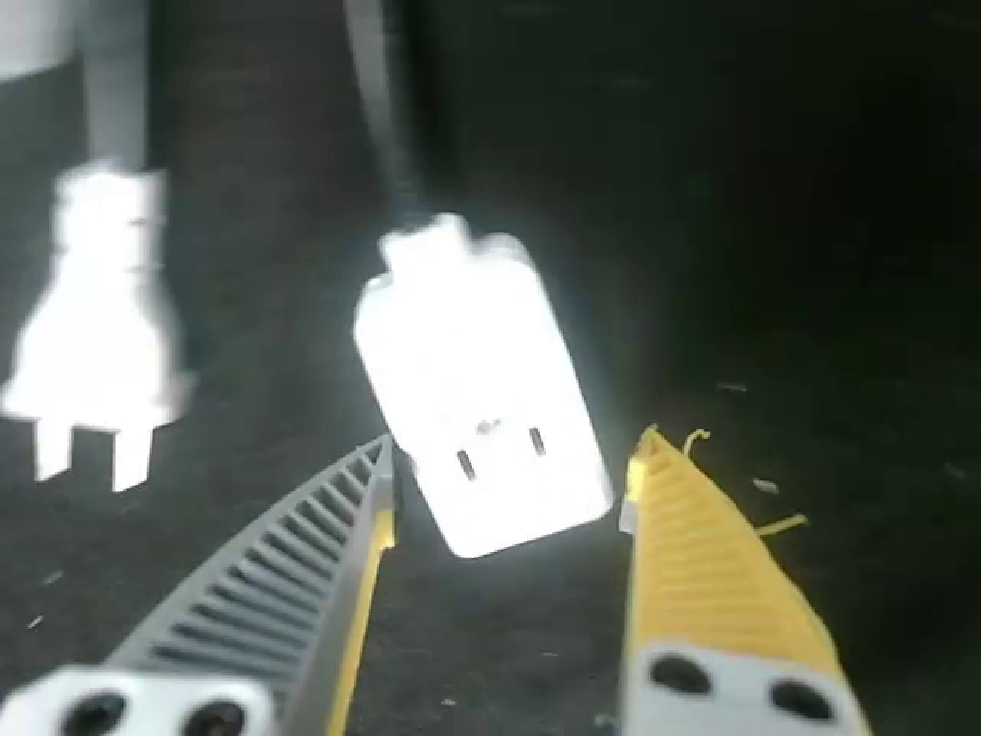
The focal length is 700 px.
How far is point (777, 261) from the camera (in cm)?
12.3
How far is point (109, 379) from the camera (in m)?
0.121
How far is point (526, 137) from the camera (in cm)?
11.2
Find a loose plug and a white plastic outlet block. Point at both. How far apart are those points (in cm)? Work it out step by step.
Loose plug: pixel (95, 345), depth ~ 12.0 cm
White plastic outlet block: pixel (477, 407), depth ~ 11.5 cm
Offset in the image plane ~ 6.6 cm
Depth offset = 12.0 - 11.5 = 0.5 cm
Straight-line distance = sqrt(offset in the image plane**2 + depth offset**2) = sqrt(6.6**2 + 0.5**2) = 6.6 cm
